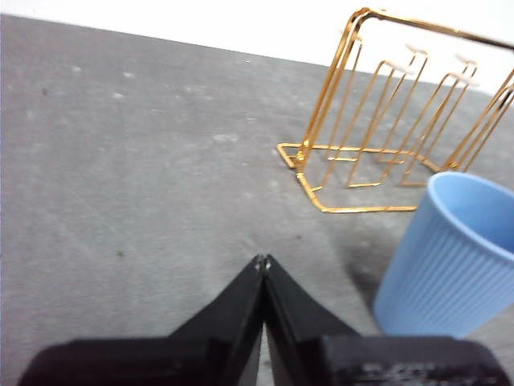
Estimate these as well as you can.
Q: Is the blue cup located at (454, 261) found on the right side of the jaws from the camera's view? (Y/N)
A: Y
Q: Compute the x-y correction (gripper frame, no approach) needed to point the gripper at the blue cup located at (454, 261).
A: Aligning the claw with the blue cup located at (454, 261) in the gripper's own frame takes 0.106 m right and 0.035 m down.
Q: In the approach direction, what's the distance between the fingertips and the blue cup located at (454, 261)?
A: The fingertips would come level with the blue cup located at (454, 261) after a forward move of 0.062 m.
